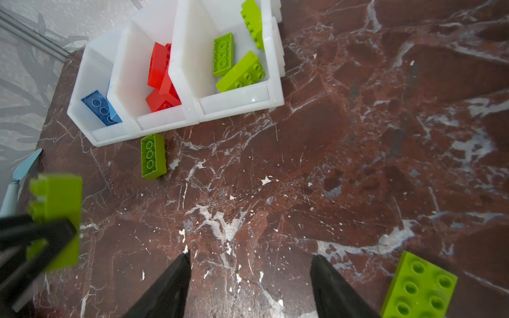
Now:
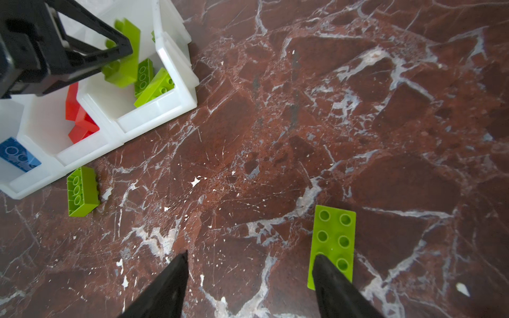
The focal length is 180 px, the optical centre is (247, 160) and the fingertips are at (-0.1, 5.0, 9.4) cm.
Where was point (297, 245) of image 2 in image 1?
[371, 282]
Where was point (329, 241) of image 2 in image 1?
[418, 296]
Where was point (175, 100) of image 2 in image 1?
[264, 93]
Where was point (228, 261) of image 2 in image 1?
[291, 270]
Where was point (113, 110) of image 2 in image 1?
[197, 89]
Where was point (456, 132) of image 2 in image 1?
out of view
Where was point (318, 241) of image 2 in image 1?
[403, 291]
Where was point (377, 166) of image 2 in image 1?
[497, 233]
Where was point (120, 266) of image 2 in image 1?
[182, 235]
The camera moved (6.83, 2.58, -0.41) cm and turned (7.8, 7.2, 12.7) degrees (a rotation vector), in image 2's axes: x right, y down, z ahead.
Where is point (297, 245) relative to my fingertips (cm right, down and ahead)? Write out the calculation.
Match in image 1: (371, 282)
Lens distortion: small
Without the rotation = (371, 282) rotated by (-7.8, -7.2, -12.7) degrees = (375, 279)
Disparity in x = 375 - 297 = 78 px
Pixels from centre = 375 - 247 = 128 px
Depth = (focal length * move right - pixels from centre * move ahead) / disparity = (180 * 6.83 - 128 * (-0.41)) / 78 = (1229.4 - (-52.48)) / 78 = 1281.88 / 78 = 16.4 cm
Right of the camera ~ 4.6 cm
Down from the camera ~ 7.3 cm
Offset = (right, down, depth) - fingertips = (4.6, 7.3, 16.4) - (-0.1, 5.0, 9.4) = (4.7, 2.3, 7.0) cm
Between the fingers? no
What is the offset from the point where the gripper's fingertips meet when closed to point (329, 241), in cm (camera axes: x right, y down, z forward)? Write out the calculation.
Match in image 1: (418, 296)
Lens distortion: small
Without the rotation = (418, 296) rotated by (-7.8, -7.2, -12.7) degrees = (420, 279)
Disparity in x = 420 - 329 = 91 px
Pixels from centre = 420 - 247 = 173 px
Depth = (focal length * move right - pixels from centre * move ahead) / disparity = (180 * 6.83 - 173 * (-0.41)) / 91 = (1229.4 - (-70.93)) / 91 = 1300.33 / 91 = 14.3 cm
Right of the camera ~ 6.6 cm
Down from the camera ~ 6.1 cm
Offset = (right, down, depth) - fingertips = (6.6, 6.1, 14.3) - (-0.1, 5.0, 9.4) = (6.7, 1.1, 4.9) cm
Between the fingers? no
